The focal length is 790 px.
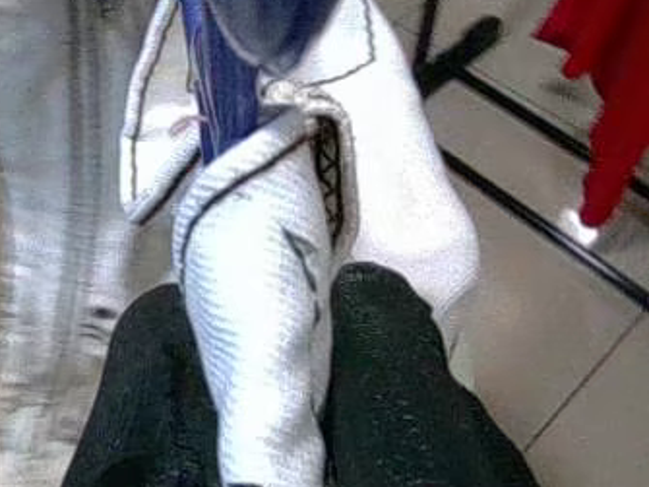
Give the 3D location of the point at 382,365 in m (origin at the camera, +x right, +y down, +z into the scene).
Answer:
(0.005, 0.010, 0.067)

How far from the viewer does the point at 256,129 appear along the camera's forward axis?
71 millimetres

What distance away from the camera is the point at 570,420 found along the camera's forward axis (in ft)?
3.071

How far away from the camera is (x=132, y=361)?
0.068 m

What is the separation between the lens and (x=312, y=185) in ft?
0.228

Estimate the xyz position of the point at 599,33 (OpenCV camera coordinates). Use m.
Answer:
(0.293, -0.225, 0.885)

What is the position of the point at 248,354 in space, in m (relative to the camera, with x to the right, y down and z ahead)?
(-0.006, 0.009, 0.062)

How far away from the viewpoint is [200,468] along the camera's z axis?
60 millimetres

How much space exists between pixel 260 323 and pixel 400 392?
0.042 feet

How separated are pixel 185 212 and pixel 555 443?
36.40 inches

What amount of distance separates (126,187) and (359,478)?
0.212 ft

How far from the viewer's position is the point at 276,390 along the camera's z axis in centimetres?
6.2

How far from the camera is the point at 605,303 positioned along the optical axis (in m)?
1.024

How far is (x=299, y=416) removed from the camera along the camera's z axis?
0.063 metres

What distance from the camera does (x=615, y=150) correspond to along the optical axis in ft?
2.737
